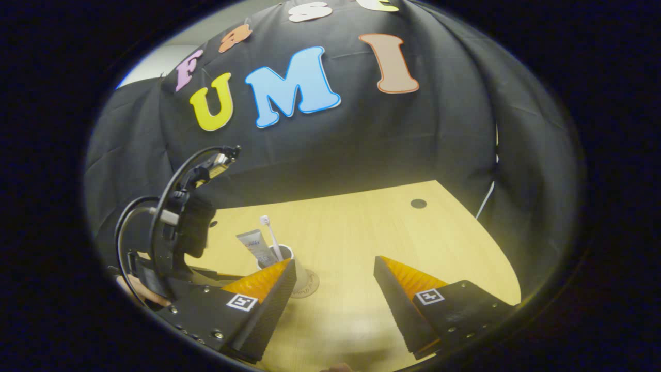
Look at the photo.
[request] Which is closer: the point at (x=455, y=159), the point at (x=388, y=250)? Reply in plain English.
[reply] Measured from the camera, the closer of the point at (x=455, y=159) and the point at (x=388, y=250) is the point at (x=388, y=250).
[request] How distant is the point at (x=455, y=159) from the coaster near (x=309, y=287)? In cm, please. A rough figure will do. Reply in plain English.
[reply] Taking depth into account, the coaster near (x=309, y=287) and the point at (x=455, y=159) are 66 cm apart.
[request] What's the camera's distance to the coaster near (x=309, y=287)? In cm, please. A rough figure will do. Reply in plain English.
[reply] The coaster near (x=309, y=287) sits 30 cm from the camera.
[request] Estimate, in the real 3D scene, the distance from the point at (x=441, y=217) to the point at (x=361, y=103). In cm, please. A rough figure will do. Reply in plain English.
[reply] The point at (x=441, y=217) and the point at (x=361, y=103) are 47 cm apart.
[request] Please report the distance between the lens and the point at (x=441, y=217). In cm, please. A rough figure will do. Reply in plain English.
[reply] The camera is separated from the point at (x=441, y=217) by 40 cm.
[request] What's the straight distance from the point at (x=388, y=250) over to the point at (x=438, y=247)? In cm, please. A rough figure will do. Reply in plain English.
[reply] The vector from the point at (x=388, y=250) to the point at (x=438, y=247) has a length of 13 cm.
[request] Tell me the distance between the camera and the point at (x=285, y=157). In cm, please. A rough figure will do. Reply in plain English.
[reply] The distance between the lens and the point at (x=285, y=157) is 63 cm.
